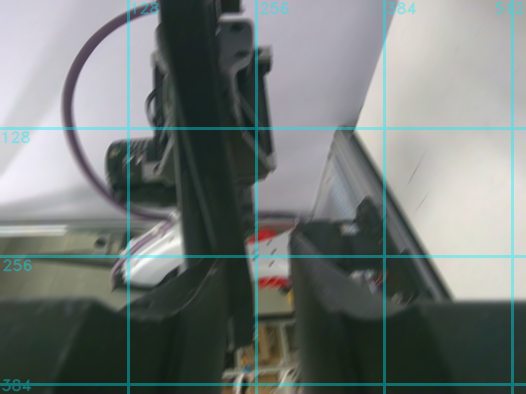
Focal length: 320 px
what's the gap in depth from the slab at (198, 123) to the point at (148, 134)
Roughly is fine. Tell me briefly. Around 574 mm, I think.
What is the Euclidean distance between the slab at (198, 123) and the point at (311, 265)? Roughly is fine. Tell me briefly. It's about 58 mm.
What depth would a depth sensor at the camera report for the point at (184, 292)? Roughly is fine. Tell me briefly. Roughly 86 mm.
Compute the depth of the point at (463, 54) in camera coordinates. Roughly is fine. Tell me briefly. Depth: 359 mm.
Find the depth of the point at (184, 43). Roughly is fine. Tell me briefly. It's 84 mm away.
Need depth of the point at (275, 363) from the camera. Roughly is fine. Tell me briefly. The depth is 2673 mm.
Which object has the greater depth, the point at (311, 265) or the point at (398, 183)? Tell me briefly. That would be the point at (398, 183).
